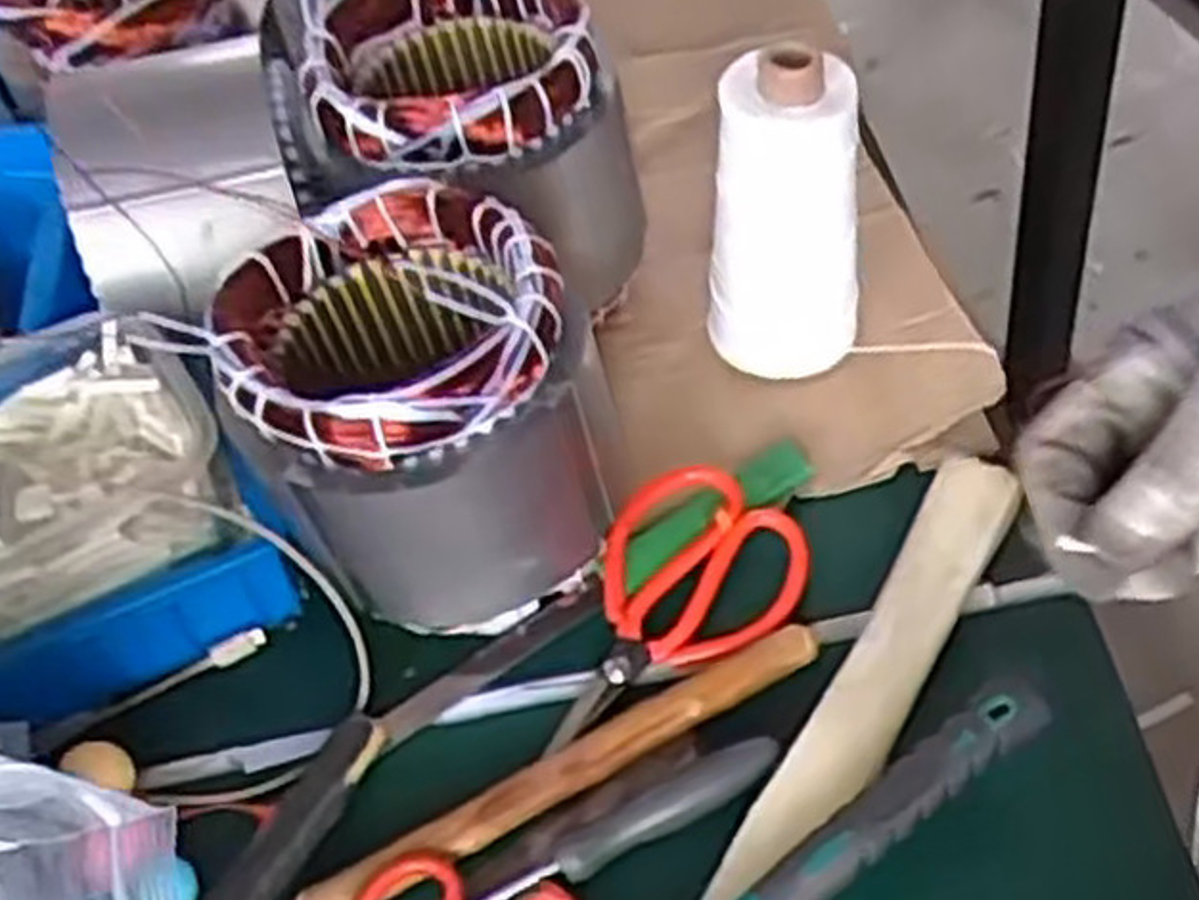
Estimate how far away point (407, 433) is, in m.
0.558
